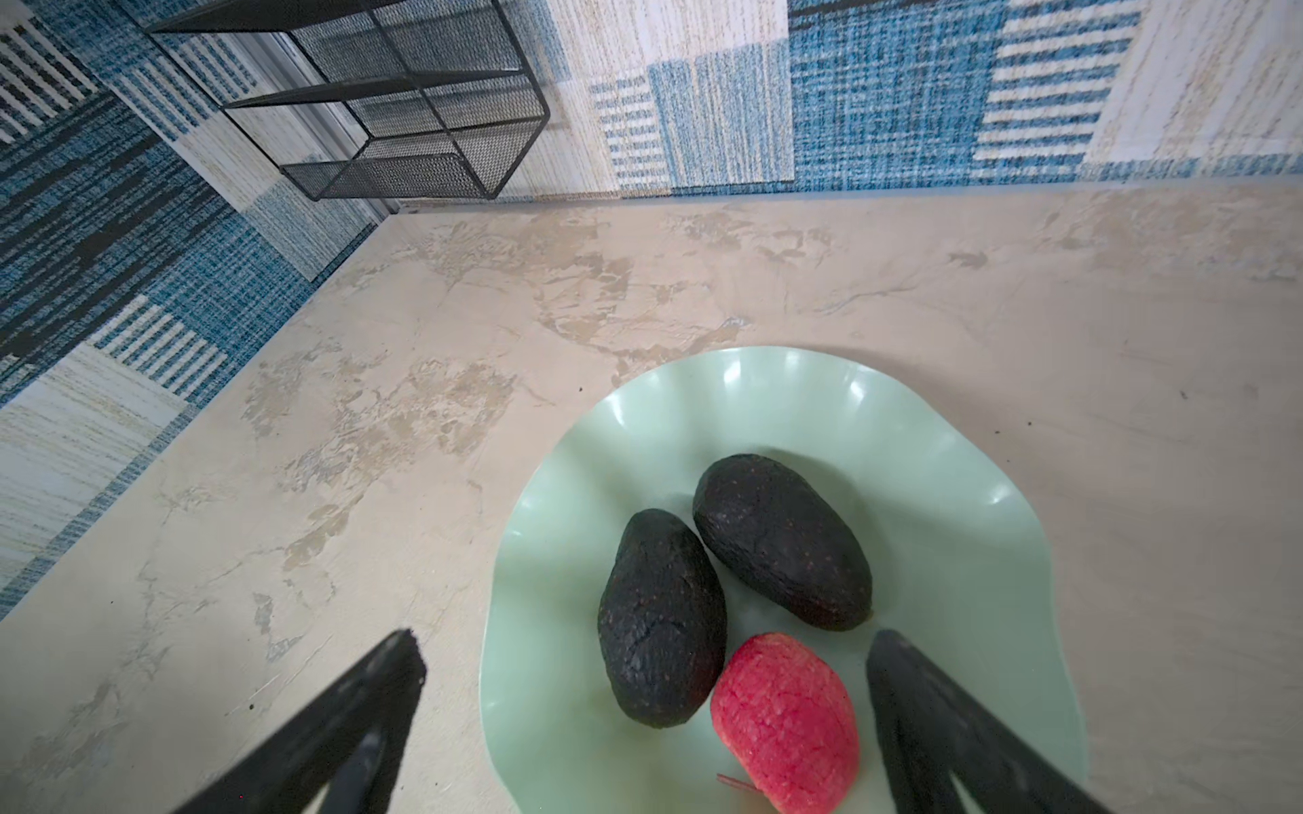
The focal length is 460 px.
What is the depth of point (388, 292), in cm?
55.8
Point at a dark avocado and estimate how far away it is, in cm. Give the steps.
Position in the image: (662, 623)
Edge pixels: (598, 618), (725, 618)
Apparent size = 725 - 598 = 127 px
True size ≈ 5.7 cm
Depth = focal length * true size / apparent size = 460 * 5.7 / 127 = 20.6 cm
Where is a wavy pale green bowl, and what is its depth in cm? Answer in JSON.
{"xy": [938, 515], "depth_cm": 18.5}
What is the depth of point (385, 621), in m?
0.302
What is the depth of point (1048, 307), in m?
0.279
